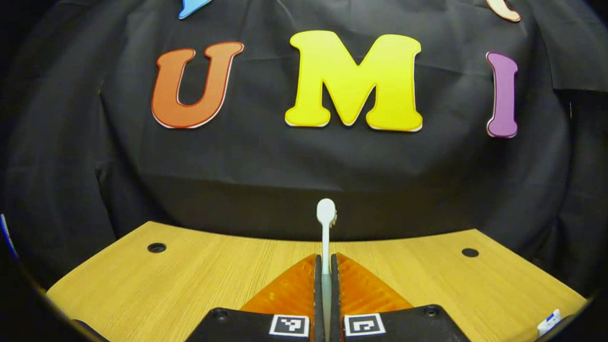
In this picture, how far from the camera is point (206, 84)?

around 521 mm

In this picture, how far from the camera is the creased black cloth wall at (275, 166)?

around 524 mm

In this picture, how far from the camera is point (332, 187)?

around 518 mm

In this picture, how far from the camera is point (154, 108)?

around 528 mm

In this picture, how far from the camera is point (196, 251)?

around 451 mm

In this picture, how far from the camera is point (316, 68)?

around 495 mm

